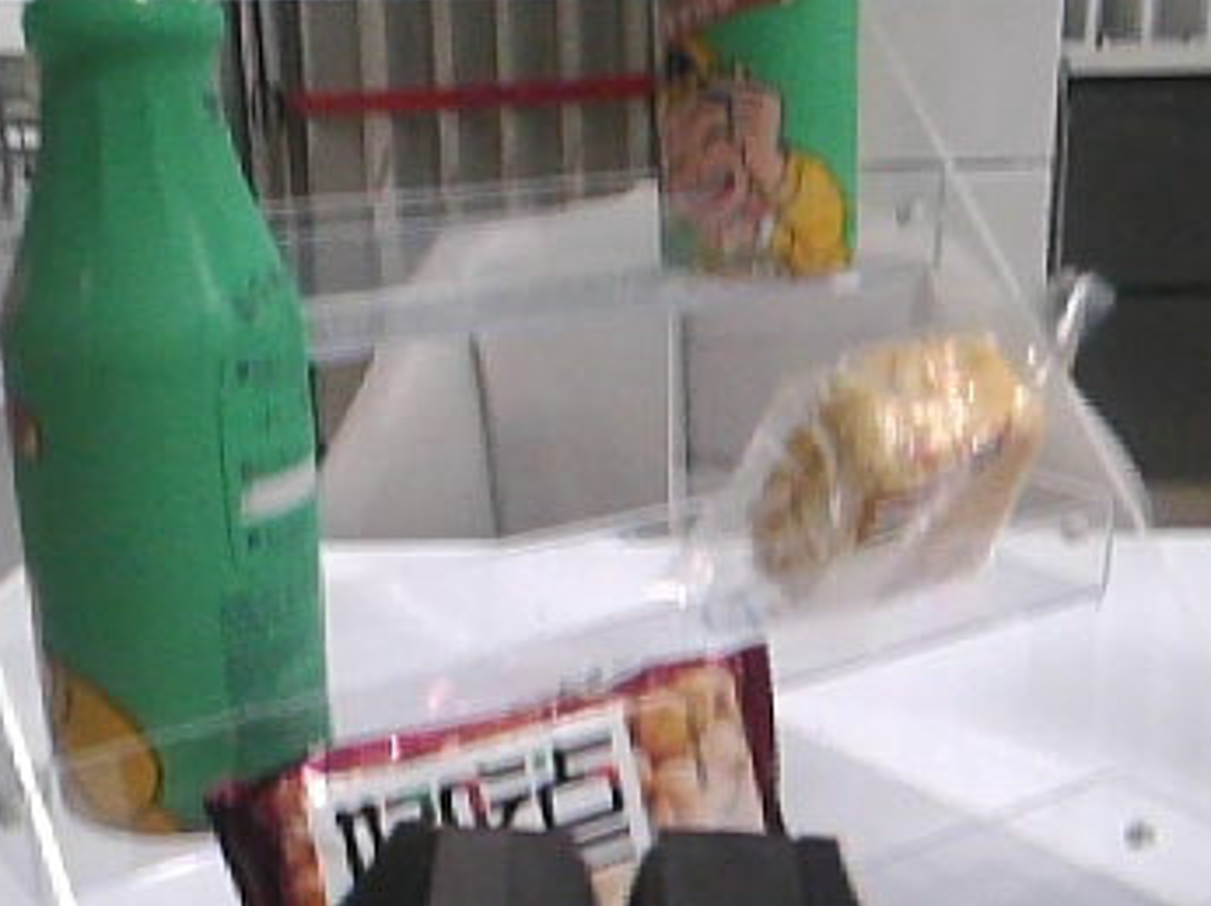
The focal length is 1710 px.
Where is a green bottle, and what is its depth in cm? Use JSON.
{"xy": [148, 327], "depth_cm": 35.5}
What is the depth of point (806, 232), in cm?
54.2
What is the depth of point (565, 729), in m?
0.39
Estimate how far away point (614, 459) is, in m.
1.06
